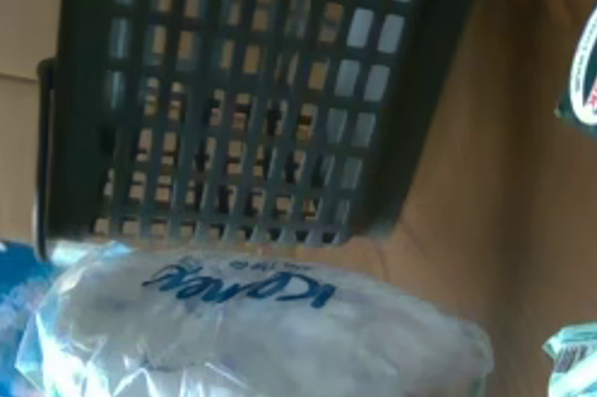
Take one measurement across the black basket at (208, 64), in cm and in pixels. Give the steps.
Physical span ≈ 27.9 cm
Edge pixels: (44, 64), (446, 64)
Apparent span = 446 − 44 = 402 px
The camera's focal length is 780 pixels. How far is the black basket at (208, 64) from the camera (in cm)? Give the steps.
Depth = focal length × physical span / apparent span = 780 × 27.9 / 402 = 54.1 cm
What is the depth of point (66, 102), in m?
0.522
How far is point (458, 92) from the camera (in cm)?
54.1
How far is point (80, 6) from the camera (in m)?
0.488
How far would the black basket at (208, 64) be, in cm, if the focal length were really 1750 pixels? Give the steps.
Depth = focal length × physical span / apparent span = 1750 × 27.9 / 402 = 121.5 cm
